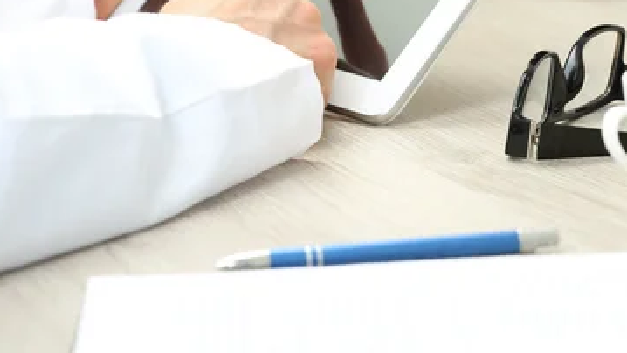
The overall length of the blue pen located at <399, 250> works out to 14.2 centimeters.
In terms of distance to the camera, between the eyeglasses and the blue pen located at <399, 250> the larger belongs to the eyeglasses.
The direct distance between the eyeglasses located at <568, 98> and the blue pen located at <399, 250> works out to 20.1 centimeters.
